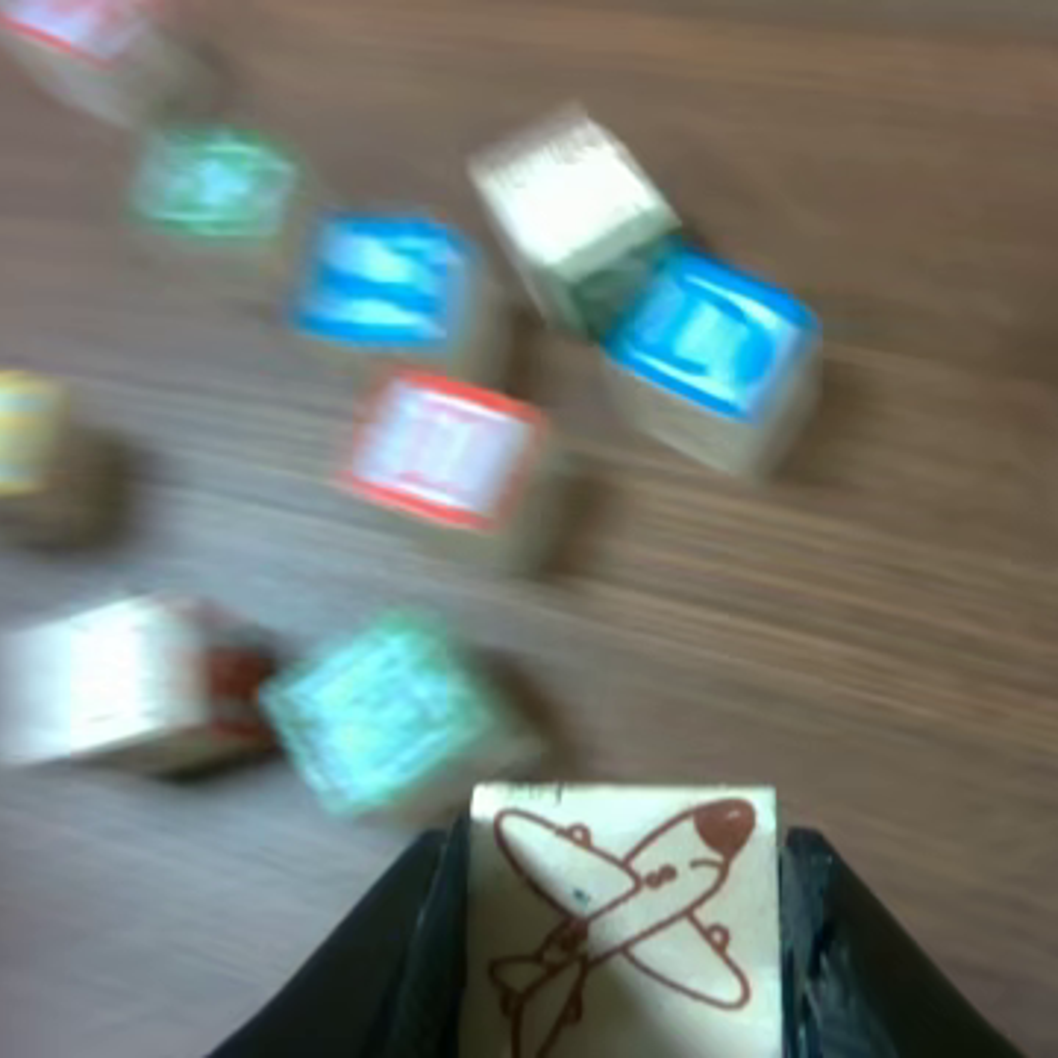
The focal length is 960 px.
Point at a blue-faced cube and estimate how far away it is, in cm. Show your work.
Location: (395, 307)
Endpoints: (297, 289), (496, 304)
Size in the image = sqrt((496 - 297)^2 + (304 - 289)^2) = 200 px
Physical size ≈ 4.5 cm
Distance = focal length * physical size / size in the image = 960 * 4.5 / 200 = 21.6 cm
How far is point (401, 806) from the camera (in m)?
0.178
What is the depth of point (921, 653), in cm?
19.4
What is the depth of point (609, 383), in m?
0.226
